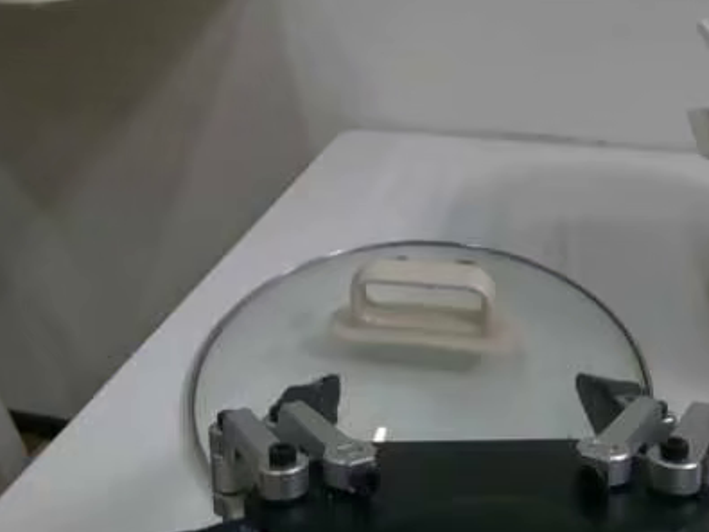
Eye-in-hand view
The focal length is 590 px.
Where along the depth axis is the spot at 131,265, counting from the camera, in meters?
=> 1.045
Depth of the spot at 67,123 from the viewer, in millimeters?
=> 930
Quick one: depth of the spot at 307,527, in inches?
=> 5.7
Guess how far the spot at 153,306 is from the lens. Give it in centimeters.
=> 108.3
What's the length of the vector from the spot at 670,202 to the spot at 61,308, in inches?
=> 41.6
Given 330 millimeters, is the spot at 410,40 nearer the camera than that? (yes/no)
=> no
